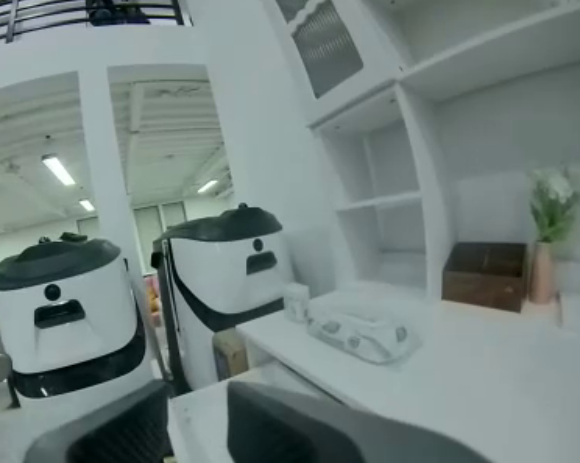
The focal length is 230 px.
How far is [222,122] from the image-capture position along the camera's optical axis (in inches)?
65.06

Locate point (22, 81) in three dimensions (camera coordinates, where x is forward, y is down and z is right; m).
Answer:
(0.775, -1.124, -1.561)

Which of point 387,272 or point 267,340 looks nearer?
point 267,340

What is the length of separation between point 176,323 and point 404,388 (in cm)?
98.3

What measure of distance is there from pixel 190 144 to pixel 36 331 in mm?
3720

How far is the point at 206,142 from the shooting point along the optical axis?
3710 millimetres

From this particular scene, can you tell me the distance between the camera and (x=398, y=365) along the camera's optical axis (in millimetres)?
338

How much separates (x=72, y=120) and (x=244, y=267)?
2.51 meters

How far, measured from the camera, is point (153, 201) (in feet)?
11.60

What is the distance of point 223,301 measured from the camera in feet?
2.75

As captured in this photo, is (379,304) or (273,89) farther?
(273,89)

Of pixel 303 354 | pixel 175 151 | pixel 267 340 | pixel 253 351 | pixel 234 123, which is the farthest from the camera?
pixel 175 151

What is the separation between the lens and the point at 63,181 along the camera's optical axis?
7.091 feet

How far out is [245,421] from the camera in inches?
2.96

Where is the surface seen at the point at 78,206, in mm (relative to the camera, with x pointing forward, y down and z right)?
(3126, -614, -3688)

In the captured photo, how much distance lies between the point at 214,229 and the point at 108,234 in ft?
2.61

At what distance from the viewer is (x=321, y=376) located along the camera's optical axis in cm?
33.1

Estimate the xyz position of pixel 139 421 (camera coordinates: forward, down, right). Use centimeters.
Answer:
(5.6, 7.0, -4.9)

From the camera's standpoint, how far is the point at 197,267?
85.0 centimetres

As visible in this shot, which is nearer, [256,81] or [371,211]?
[371,211]

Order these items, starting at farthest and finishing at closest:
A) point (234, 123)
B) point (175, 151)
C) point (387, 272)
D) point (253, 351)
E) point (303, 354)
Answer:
point (175, 151)
point (234, 123)
point (387, 272)
point (253, 351)
point (303, 354)

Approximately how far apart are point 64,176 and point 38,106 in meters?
1.17

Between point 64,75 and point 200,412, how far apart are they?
2062mm
